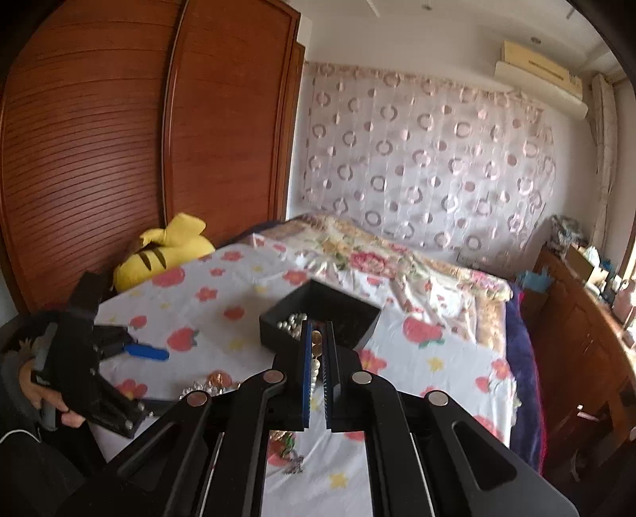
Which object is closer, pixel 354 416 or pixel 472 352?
pixel 354 416

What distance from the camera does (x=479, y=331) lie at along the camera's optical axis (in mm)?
778

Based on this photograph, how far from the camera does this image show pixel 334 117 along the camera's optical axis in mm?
1890

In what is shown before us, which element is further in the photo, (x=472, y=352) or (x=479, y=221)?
(x=479, y=221)

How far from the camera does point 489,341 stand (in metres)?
0.731

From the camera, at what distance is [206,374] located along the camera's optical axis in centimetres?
27.3

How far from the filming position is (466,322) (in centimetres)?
80.4

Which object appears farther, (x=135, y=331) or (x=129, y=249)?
(x=129, y=249)

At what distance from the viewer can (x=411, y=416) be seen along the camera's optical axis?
0.062m

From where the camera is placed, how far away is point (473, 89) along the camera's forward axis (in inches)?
48.57

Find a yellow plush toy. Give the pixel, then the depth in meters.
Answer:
(167, 251), 0.697 meters

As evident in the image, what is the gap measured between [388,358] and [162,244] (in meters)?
0.756

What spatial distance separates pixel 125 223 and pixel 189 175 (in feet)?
1.080

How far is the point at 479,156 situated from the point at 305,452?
6.829 ft

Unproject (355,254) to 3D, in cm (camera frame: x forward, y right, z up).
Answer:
(124.6, 20.0, 7.1)

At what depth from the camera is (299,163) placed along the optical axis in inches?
88.12

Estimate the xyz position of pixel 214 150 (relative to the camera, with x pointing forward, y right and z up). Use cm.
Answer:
(91.6, -44.9, 51.3)

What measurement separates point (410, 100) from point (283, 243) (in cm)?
159.4

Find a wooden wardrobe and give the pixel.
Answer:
(119, 139)
